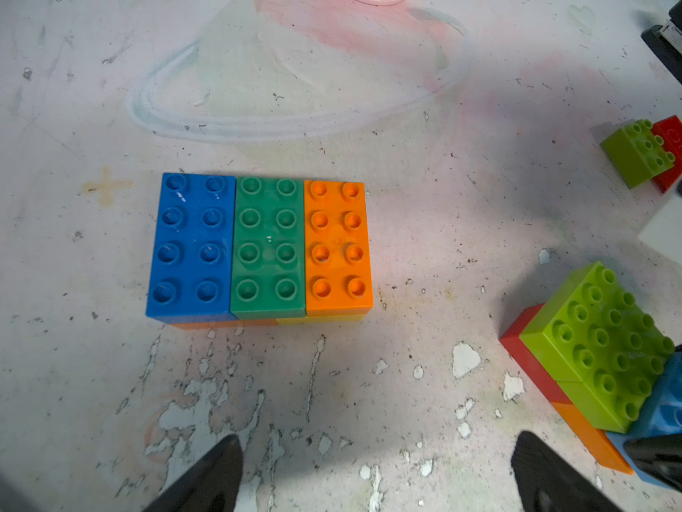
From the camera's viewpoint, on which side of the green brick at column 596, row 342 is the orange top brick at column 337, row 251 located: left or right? Left.
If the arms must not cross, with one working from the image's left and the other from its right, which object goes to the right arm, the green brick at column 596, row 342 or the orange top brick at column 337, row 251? The green brick.
